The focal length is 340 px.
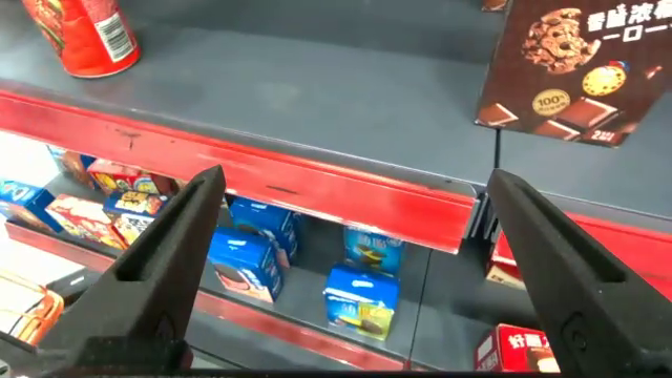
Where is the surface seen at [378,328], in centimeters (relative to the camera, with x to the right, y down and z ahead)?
(6.3, 20.1, 49.1)

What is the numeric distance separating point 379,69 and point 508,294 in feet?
1.473

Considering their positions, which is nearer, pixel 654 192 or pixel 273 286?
pixel 654 192

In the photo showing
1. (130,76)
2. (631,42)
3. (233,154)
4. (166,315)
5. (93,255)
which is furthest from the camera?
(93,255)

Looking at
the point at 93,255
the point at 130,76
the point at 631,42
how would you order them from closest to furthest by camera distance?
1. the point at 631,42
2. the point at 130,76
3. the point at 93,255

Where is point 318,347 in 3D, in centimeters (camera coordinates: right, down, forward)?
(-2.6, 25.7, 55.3)

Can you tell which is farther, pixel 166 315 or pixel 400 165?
pixel 400 165

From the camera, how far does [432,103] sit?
258 millimetres

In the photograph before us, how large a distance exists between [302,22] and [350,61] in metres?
0.099

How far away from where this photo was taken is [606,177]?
196mm

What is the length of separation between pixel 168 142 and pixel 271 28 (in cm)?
17.7

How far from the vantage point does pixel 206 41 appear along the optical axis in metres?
0.346

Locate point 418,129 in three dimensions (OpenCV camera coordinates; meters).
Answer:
(0.058, -0.041, 0.238)

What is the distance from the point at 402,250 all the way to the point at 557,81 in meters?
0.366

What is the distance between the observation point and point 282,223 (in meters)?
0.519

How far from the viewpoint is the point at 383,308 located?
44.2 cm

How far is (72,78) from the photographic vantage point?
0.306 meters

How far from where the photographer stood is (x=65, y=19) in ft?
0.888

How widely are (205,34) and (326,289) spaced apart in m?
0.339

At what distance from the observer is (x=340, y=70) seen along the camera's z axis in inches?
11.68

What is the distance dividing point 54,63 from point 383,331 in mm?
501

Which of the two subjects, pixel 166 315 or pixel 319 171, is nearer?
pixel 166 315

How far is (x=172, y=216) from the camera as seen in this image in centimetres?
9.2
